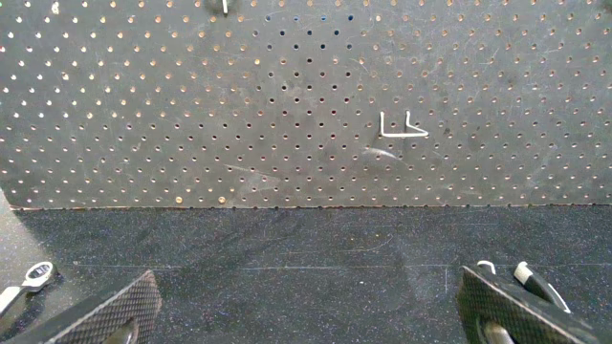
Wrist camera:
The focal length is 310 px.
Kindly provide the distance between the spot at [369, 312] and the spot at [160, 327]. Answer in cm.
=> ~16.9 centimeters
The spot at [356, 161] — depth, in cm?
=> The camera is 35.3 centimeters from the spot at [356, 161].
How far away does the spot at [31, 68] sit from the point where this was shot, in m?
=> Roughly 0.308 meters from the viewpoint.
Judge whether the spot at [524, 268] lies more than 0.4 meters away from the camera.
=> nope
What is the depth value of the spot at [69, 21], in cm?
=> Estimated at 29.0 centimeters.
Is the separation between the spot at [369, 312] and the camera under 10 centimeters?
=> nope
